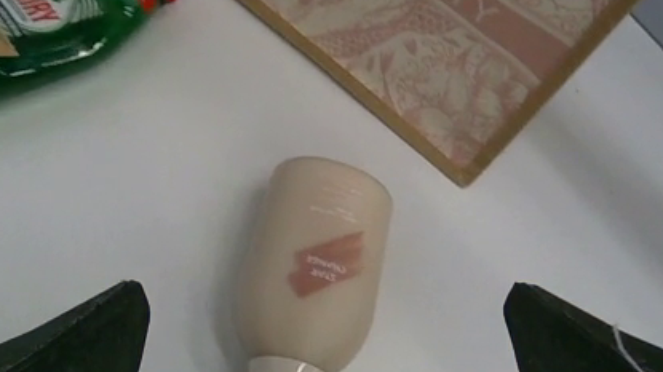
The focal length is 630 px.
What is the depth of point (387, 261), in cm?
45.8
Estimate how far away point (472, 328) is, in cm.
45.4
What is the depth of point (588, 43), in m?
0.397
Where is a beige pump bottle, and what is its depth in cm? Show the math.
Location: (312, 297)
Edge pixels: (236, 316), (363, 342)
Size in pixels = √((363 − 236)² + (342 − 316)²) = 130 px
True size ≈ 7.6 cm
Distance from the camera = focal length × true size / size in pixels = 630 × 7.6 / 130 = 36.8 cm
